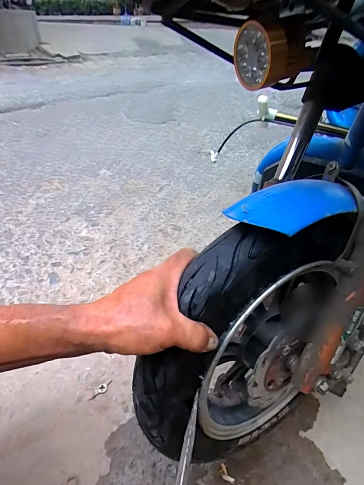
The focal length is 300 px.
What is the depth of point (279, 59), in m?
0.247
